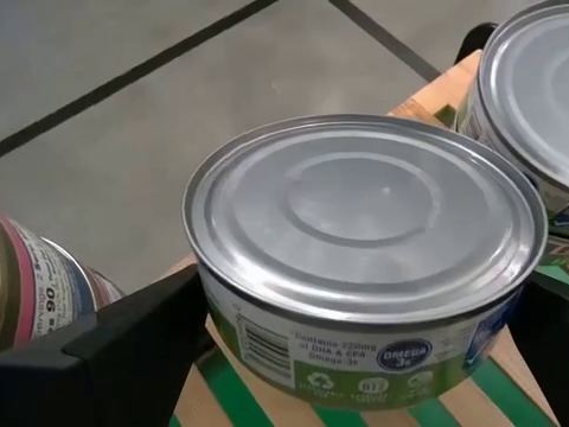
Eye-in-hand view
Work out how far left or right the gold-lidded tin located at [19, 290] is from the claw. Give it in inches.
left 3.3
